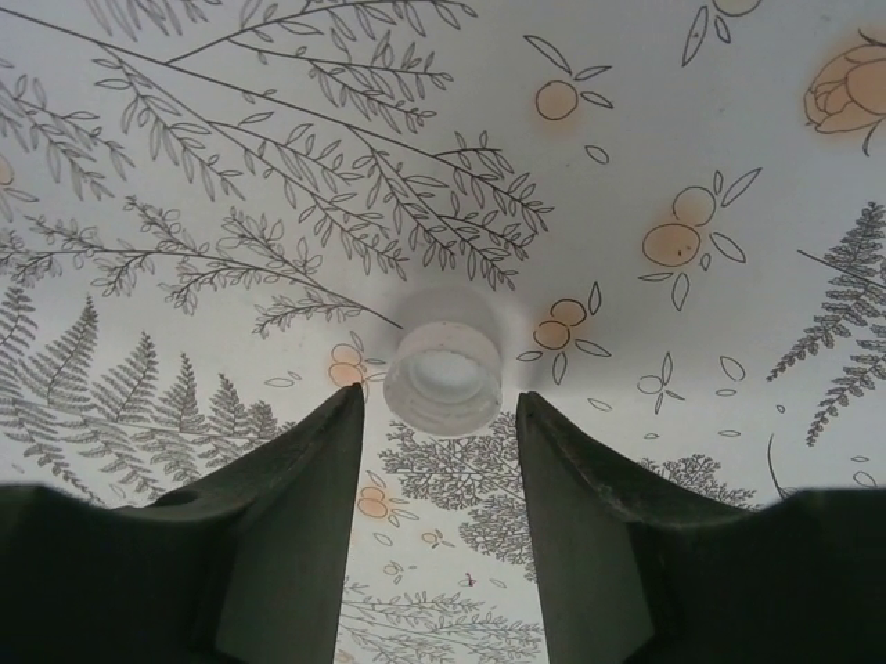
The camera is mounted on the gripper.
How far back from the lens is the small white bottle cap at [445, 376]? Report lengths in millimetres.
155 millimetres
